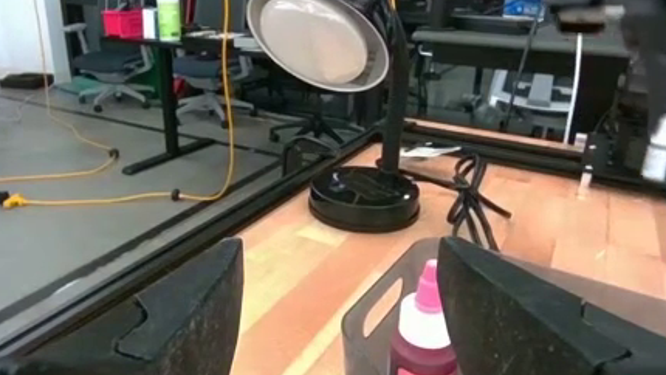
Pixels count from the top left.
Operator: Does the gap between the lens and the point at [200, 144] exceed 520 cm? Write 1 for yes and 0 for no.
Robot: 0
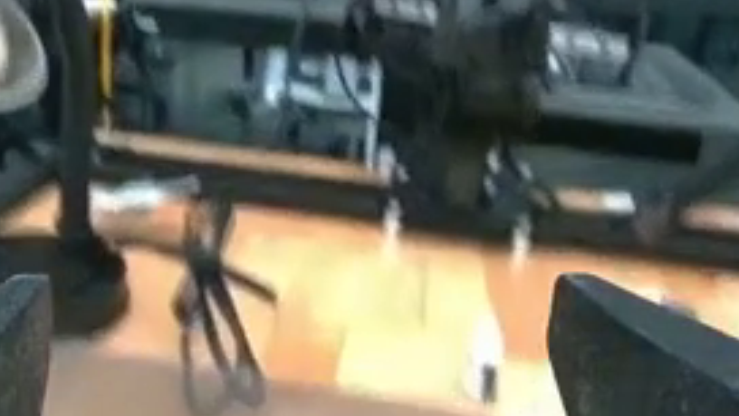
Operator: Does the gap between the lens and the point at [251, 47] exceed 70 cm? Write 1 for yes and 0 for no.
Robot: 1
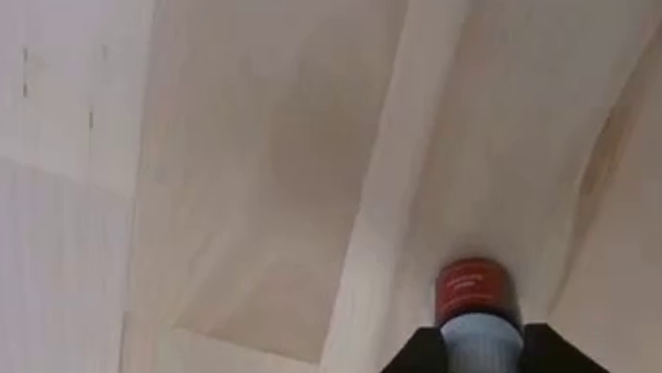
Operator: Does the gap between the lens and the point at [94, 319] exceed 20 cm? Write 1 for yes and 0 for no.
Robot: 0
